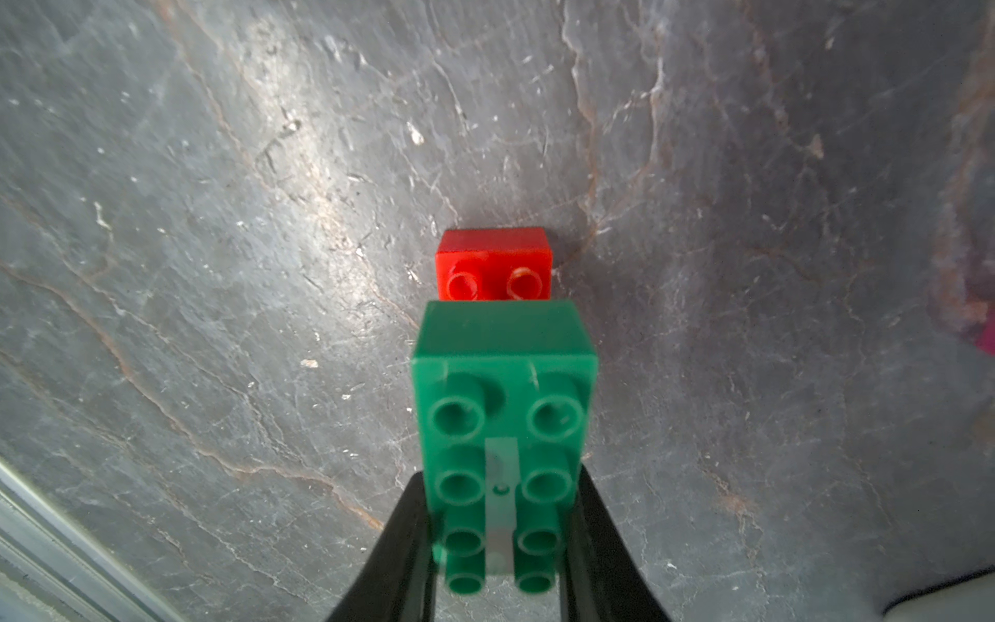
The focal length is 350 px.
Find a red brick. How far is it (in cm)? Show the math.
Position in the image: (496, 264)
Edge pixels: (435, 265), (552, 263)
Apparent size = √((552 − 435)² + (265 − 263)²) = 117 px
Physical size ≈ 3.2 cm
Depth = focal length × physical size ÷ apparent size = 350 × 3.2 ÷ 117 = 9.6 cm
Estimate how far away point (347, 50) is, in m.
0.10
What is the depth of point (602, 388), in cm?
14.2
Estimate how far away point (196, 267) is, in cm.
12.0
